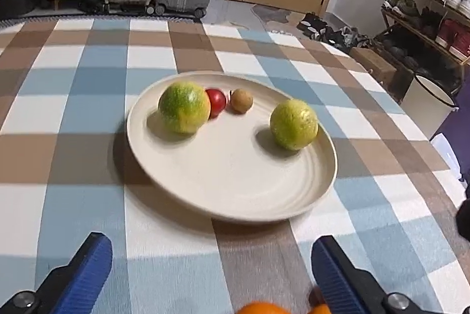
To find the yellow citrus near (293,123) in the image after spotting the small red fruit near (217,100), should I look right or left?
right
To keep the green-yellow citrus near (184,106) from colliding with the yellow citrus near (293,123), which sideways direction in the image should it not be moved, right or left?
right
